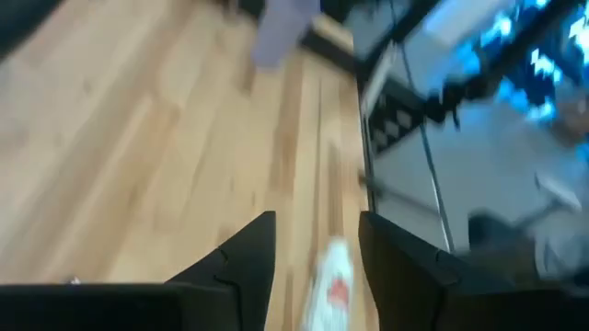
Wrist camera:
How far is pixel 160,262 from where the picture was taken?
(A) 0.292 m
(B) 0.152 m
A
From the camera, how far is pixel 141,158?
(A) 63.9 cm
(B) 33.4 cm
B
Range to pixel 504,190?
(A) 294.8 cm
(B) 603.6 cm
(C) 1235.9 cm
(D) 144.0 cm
A
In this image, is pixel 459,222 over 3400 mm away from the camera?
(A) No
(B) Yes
A
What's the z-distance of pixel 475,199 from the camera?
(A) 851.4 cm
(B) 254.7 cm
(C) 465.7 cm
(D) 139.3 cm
B
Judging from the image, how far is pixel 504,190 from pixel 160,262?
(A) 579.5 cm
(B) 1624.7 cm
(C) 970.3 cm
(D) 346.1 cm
D
